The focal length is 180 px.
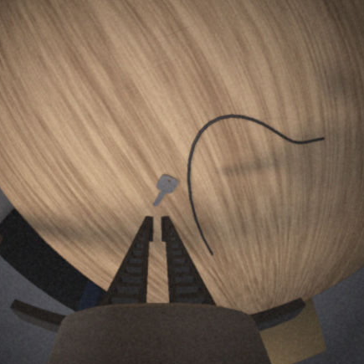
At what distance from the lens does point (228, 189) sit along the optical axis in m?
0.22

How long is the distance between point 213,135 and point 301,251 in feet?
1.04

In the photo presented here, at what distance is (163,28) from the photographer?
124 millimetres

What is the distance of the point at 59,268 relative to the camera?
191.5cm

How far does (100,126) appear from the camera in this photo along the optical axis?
0.571 feet

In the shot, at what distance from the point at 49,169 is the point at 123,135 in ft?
0.41

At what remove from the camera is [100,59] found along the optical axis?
0.14m

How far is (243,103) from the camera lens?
0.540ft

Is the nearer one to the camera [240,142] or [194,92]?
[194,92]

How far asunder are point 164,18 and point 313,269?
58.4 centimetres

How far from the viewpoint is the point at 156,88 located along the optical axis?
156 mm

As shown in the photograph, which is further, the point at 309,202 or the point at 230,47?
the point at 309,202

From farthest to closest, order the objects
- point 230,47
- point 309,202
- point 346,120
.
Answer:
point 309,202 > point 346,120 > point 230,47

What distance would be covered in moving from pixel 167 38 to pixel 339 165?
0.28 metres

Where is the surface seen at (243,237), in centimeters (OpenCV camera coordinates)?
(10.0, 8.7, 26.6)

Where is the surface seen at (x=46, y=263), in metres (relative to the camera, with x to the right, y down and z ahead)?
(-1.950, 1.219, 1.893)

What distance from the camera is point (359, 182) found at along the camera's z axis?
0.21 m

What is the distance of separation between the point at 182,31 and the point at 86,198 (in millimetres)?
237

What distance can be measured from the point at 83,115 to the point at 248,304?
61.7 cm

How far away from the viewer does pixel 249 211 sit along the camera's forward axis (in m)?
0.24

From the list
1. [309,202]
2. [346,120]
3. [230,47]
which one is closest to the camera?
[230,47]

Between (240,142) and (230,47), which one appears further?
(240,142)

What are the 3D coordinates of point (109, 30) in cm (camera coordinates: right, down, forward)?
(-6.5, -15.0, 12.1)
